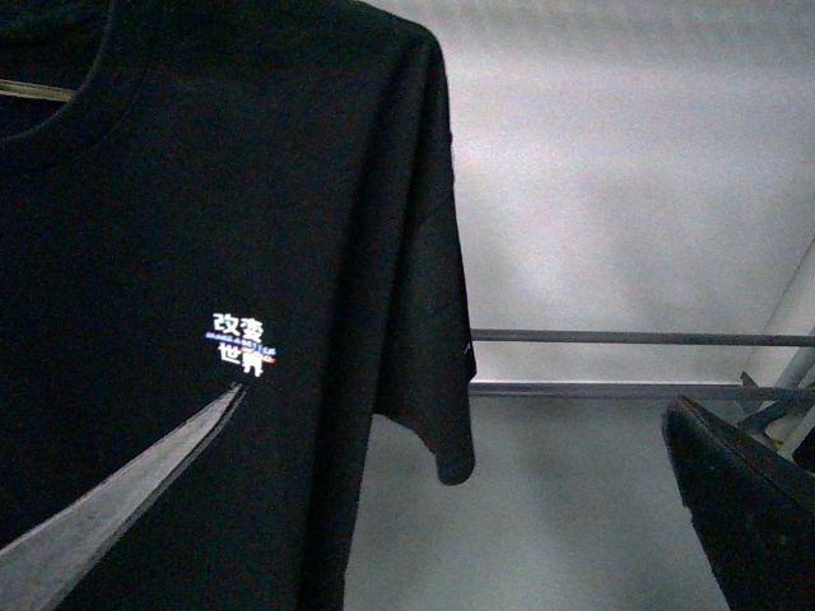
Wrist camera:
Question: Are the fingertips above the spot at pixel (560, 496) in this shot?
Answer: Yep

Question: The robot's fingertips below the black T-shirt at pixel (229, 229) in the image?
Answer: Yep

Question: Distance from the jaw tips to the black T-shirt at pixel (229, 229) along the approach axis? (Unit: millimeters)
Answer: 192

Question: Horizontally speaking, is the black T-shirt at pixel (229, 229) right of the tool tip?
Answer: Nope

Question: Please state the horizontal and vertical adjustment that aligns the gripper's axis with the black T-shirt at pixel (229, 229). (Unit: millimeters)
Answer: left: 110, then down: 36

